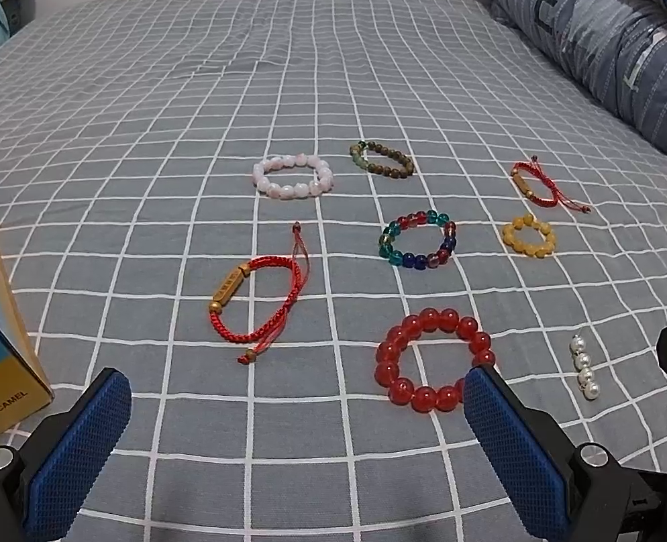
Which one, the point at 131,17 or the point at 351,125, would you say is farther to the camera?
the point at 131,17

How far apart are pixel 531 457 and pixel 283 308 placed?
0.640 feet

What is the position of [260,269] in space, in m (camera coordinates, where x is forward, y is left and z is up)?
(0.282, 0.050, 0.001)

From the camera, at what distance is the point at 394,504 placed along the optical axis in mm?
174

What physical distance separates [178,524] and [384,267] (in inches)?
8.37

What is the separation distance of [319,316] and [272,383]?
5.5cm

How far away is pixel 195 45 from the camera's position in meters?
0.710

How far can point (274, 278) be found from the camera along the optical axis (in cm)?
27.7

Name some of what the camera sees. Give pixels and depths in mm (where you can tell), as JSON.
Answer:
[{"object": "grey checked bed", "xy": [299, 55], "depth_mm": 674}, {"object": "big red bead bracelet", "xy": [433, 370]}, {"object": "red cord bracelet", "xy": [255, 300]}, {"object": "rolled quilt", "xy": [635, 48]}, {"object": "multicolour bead bracelet", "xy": [418, 241]}]

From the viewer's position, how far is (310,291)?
0.272 meters

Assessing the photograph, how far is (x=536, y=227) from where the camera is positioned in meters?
0.340

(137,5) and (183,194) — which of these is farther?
(137,5)

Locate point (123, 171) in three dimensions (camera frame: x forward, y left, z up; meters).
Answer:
(0.360, 0.205, 0.098)

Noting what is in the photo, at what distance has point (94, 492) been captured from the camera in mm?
160

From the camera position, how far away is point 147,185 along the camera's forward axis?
34.5cm

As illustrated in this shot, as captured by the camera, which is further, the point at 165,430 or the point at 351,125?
the point at 351,125

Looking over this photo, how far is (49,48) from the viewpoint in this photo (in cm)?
72.2

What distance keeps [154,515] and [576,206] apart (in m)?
0.436
